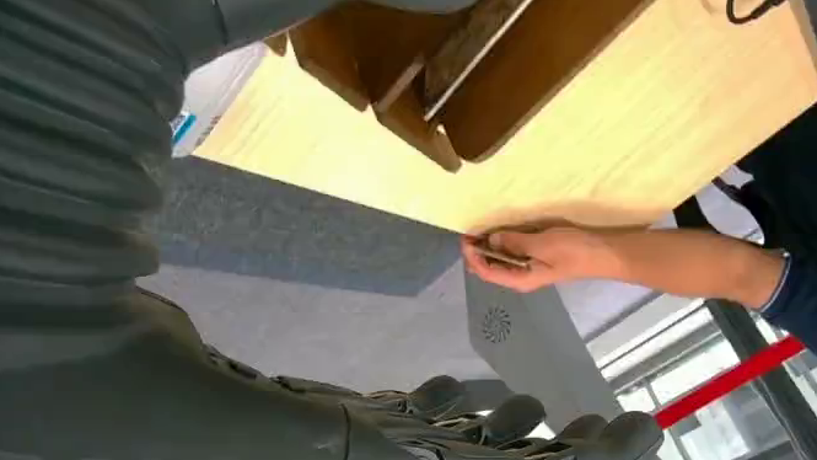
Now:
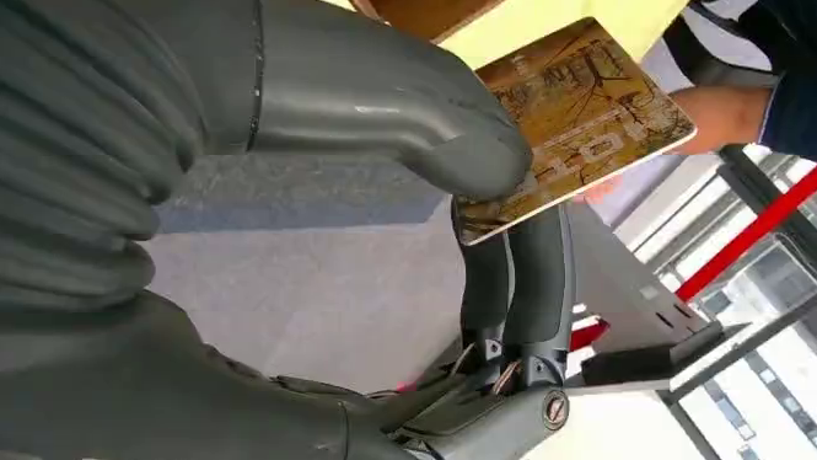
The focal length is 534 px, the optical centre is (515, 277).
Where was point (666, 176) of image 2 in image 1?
[656, 291]
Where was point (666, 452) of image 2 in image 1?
out of view
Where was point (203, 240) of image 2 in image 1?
[190, 276]
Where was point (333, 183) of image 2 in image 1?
[332, 246]
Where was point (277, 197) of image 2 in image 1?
[274, 249]
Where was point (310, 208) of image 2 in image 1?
[303, 264]
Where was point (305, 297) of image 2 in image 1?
[277, 347]
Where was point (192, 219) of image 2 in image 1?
[184, 255]
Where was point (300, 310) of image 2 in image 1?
[269, 359]
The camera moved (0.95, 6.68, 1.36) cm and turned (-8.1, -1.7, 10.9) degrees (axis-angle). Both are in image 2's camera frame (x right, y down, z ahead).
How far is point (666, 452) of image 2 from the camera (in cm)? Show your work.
Match in image 1: out of view, so can't triangulate
Estimated depth ≈ 335.2 cm
